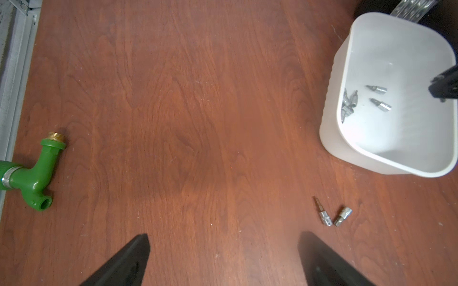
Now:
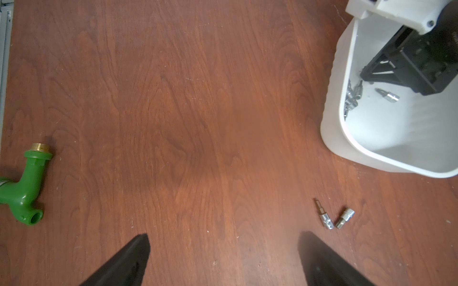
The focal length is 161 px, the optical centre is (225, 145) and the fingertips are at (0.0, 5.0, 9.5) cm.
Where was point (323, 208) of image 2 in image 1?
[322, 206]
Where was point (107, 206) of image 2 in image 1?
[115, 196]
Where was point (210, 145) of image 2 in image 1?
[216, 142]
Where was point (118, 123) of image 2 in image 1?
[130, 118]
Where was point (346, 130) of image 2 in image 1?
[344, 130]
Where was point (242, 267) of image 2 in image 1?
[243, 260]
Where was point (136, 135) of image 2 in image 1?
[147, 130]
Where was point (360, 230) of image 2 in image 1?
[358, 229]
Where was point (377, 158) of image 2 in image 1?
[374, 158]
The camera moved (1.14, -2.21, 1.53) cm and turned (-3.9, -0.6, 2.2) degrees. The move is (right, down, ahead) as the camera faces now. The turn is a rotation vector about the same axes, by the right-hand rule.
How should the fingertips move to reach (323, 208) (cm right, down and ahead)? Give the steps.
Match in image 1: (322, 206)
Lens distortion: small
Corrected for the turn = (322, 206) rotated by (3.9, 0.6, -2.2) degrees = (324, 190)
Disparity in y = 190 - 208 = -18 px
Pixels from centre = 190 - 145 = 45 px
Depth = (focal length * move down - pixels from centre * move ahead) / disparity = (161 * (-2.21) - 45 * 1.53) / (-18) = (-355.81 - 68.85) / (-18) = -424.66 / (-18) = 23.6 cm
Right of the camera ~ 14.4 cm
Down from the camera ~ 8.6 cm
From the fingertips = (right, down, depth) - fingertips = (14.4, 8.6, 23.6) - (0.0, 5.0, 9.5) = (14.4, 3.6, 14.1) cm
Would closing now pinch that exact spot? no
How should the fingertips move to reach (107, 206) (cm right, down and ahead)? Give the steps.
Match in image 1: (115, 196)
Lens distortion: small
Corrected for the turn = (115, 196) rotated by (3.9, 0.6, -2.2) degrees = (121, 188)
Disparity in y = 188 - 206 = -18 px
Pixels from centre = 188 - 145 = 43 px
Depth = (focal length * move down - pixels from centre * move ahead) / disparity = (161 * (-2.21) - 43 * 1.53) / (-18) = (-355.81 - 65.79) / (-18) = -421.6 / (-18) = 23.4 cm
Right of the camera ~ -17.2 cm
Down from the camera ~ 8.2 cm
From the fingertips = (right, down, depth) - fingertips = (-17.2, 8.2, 23.4) - (0.0, 5.0, 9.5) = (-17.2, 3.2, 13.9) cm
Would closing now pinch that exact spot? no
